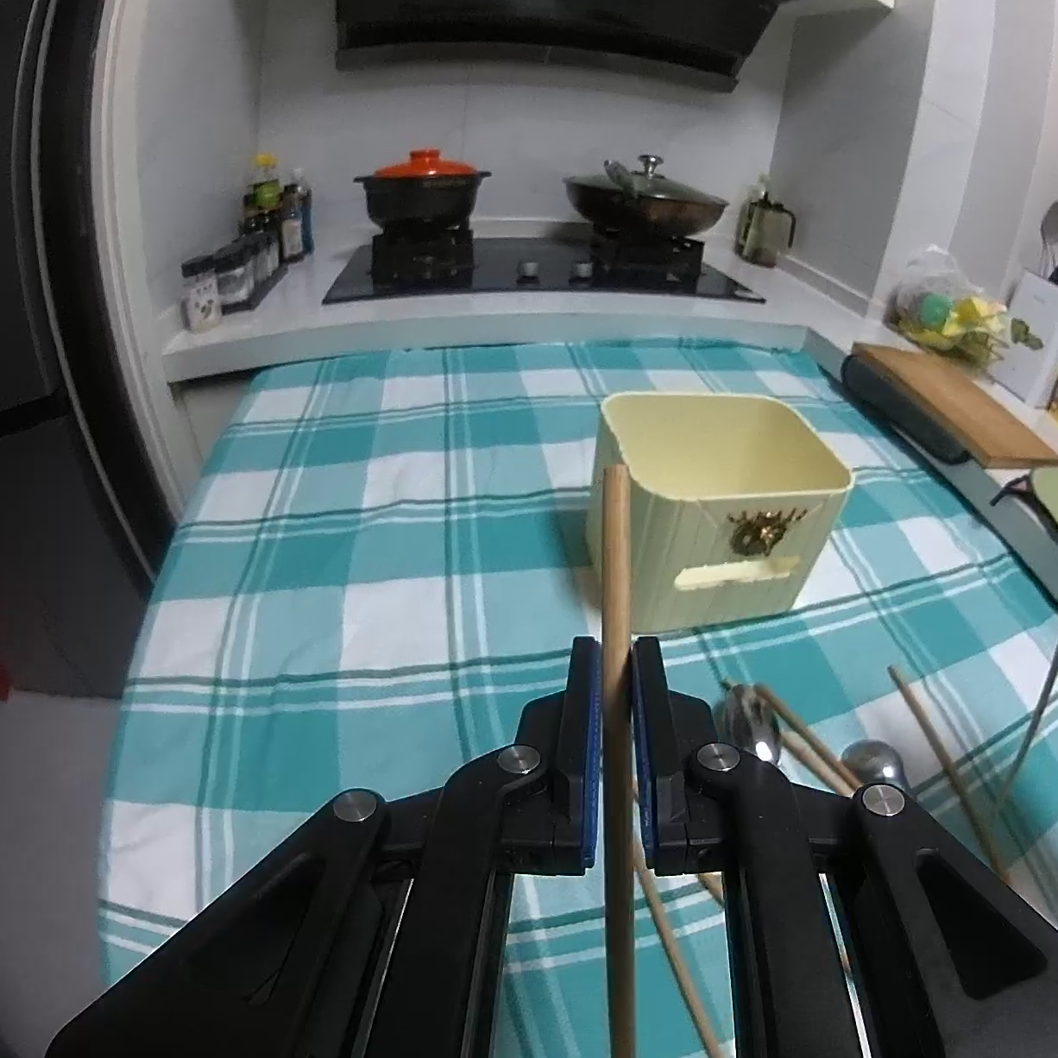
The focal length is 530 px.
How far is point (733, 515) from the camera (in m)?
0.31
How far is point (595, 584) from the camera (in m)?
0.40
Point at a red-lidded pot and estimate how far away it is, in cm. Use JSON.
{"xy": [423, 193], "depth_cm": 72.0}
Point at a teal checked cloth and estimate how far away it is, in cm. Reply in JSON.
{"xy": [374, 551], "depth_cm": 39.4}
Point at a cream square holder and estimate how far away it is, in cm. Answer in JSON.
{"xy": [723, 517], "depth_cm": 30.9}
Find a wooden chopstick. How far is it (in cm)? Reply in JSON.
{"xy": [615, 569], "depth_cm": 14.3}
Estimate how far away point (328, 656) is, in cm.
31.6
